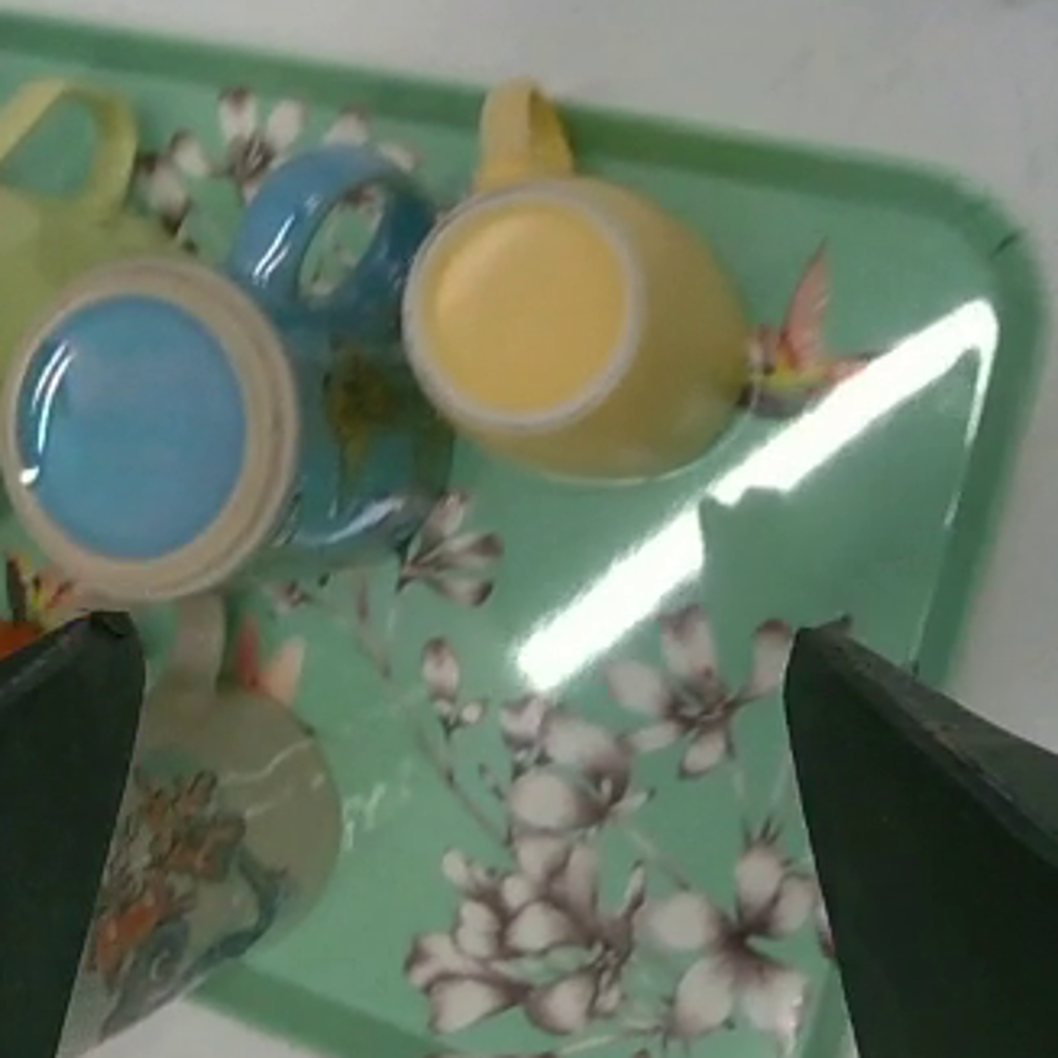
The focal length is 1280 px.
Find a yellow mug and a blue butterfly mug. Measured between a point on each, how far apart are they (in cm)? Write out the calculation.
Yellow mug: pixel (574, 321), depth ≈ 28.3 cm
Blue butterfly mug: pixel (228, 425), depth ≈ 29.5 cm
Difference in the image plane ≈ 8.2 cm
Depth difference = 29.5 - 28.3 = 1.2 cm
Straight-line distance = √(difference in the image plane² + depth difference²) = √(8.2² + 1.2²) = 8.3 cm
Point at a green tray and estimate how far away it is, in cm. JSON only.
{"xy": [609, 991], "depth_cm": 39.2}
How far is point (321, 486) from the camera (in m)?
0.313
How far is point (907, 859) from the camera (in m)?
0.104
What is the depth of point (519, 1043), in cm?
40.1
